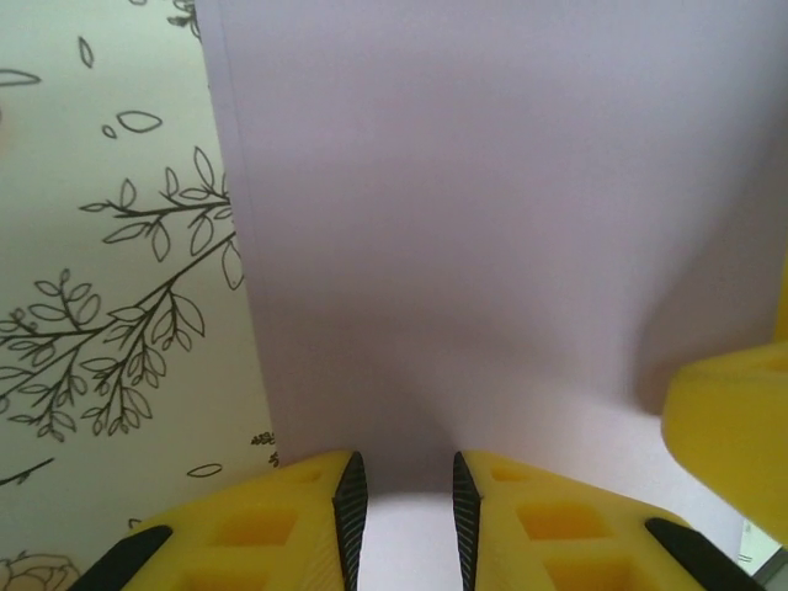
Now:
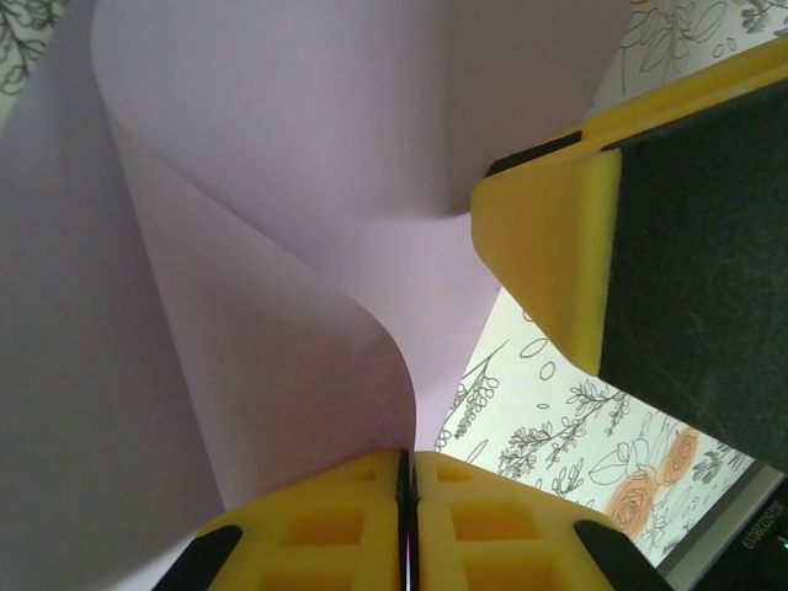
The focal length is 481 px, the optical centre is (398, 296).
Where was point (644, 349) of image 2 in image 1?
moved
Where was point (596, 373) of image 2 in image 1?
moved
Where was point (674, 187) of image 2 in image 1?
out of view
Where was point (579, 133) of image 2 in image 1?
moved
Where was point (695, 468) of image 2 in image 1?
out of view
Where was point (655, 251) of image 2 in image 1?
out of view
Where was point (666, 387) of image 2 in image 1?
moved
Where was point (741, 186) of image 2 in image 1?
out of view
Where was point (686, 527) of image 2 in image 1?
out of view
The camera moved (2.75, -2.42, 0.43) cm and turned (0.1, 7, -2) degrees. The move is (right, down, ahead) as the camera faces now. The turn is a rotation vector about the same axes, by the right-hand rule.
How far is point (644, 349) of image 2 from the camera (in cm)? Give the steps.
Same point in image 1: it moved, so can't triangulate
Depth by eye ≈ 7.0 cm
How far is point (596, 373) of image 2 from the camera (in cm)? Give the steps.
Same point in image 1: it moved, so can't triangulate
Depth by eye ≈ 7.6 cm
